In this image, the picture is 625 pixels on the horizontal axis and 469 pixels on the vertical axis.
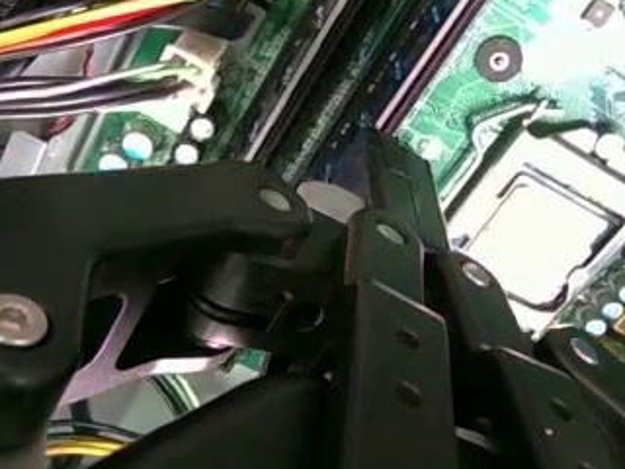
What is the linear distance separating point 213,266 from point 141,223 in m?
0.02

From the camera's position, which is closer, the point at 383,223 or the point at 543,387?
the point at 543,387

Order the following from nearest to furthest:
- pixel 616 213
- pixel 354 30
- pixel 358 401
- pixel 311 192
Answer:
pixel 358 401 < pixel 311 192 < pixel 354 30 < pixel 616 213

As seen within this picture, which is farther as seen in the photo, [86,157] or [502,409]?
[86,157]

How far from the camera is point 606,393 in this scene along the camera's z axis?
0.11 meters

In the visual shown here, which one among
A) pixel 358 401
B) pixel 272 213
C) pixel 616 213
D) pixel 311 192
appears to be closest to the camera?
pixel 358 401

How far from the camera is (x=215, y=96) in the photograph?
7.83 inches

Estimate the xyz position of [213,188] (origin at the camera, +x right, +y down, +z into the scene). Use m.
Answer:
(-0.014, -0.007, 0.110)

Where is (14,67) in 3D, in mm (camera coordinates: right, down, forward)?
(-60, -34, 157)

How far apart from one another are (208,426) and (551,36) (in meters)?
0.15

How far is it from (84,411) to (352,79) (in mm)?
162

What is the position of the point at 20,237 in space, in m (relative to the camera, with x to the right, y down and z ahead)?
(-0.031, 0.000, 0.083)

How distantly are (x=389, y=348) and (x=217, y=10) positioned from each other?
0.314 feet

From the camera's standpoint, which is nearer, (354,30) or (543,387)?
(543,387)

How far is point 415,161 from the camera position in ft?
0.53

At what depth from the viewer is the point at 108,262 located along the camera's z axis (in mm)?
90

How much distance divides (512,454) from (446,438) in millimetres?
14

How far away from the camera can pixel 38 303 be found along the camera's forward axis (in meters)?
0.08

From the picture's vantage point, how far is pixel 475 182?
211mm

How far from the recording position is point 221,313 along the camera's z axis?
111 millimetres

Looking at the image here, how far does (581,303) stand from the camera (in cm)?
22.9

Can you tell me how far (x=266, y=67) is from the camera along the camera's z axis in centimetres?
19.9
